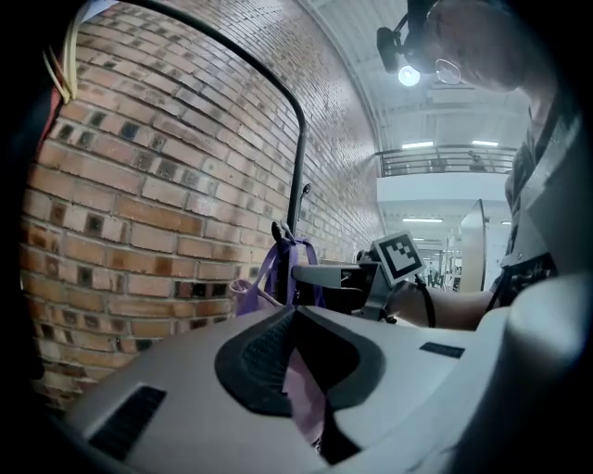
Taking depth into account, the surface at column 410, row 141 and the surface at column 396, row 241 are two hundred forty inches apart.
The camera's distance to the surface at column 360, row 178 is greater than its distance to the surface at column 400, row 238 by sixty-three inches.
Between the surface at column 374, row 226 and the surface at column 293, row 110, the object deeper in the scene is the surface at column 374, row 226.
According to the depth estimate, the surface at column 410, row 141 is one hundred thirty-nine inches from the camera.
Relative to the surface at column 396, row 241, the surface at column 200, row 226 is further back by seven inches.
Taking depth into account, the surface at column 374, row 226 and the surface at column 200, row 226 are one hundred twenty-four inches apart.
